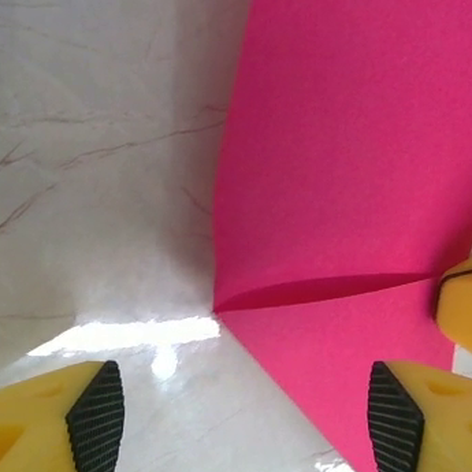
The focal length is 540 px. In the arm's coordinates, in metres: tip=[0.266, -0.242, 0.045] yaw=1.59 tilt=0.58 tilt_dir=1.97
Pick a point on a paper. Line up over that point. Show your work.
Paper: at (385, 101)
Where the gripper would land: (174, 320)
Offset right in the image ≈ 0.056 m
Offset up in the image ≈ 0.044 m
Image right, in the arm's axes = (cos(yaw), sin(yaw)) = (cos(1.59), sin(1.59)) = (-0.019, 1.000)
Image up, in the arm's axes = (-sin(yaw), cos(yaw)) = (-1.000, -0.019)
Move = offset right · image right + offset up · image up = 0.056 · (-0.019, 1.000) + 0.044 · (-1.000, -0.019) = (-0.045, 0.055) m
Goal = tip + move = (0.266, -0.242) + (-0.045, 0.055) = (0.221, -0.187) m
Length of the move = √((-0.045)² + 0.055²) = 0.071 m
Lined up before the move (within 0.02 m)? 0.071 ≥ 0.02, so no
